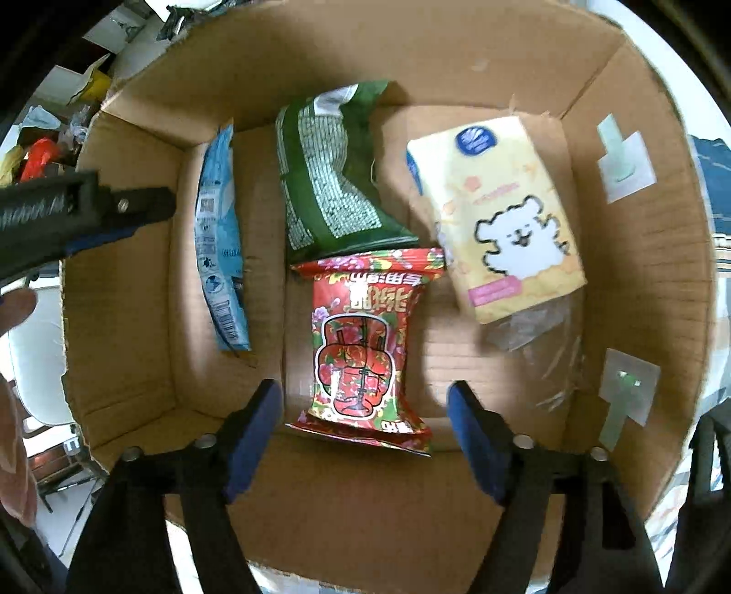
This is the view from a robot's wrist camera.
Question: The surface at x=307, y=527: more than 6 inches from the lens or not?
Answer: no

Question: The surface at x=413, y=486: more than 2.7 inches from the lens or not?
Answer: yes

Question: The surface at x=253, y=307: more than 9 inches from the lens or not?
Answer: no

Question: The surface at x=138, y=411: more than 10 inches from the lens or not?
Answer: no

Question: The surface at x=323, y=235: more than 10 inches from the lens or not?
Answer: no

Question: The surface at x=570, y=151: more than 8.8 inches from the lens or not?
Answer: no

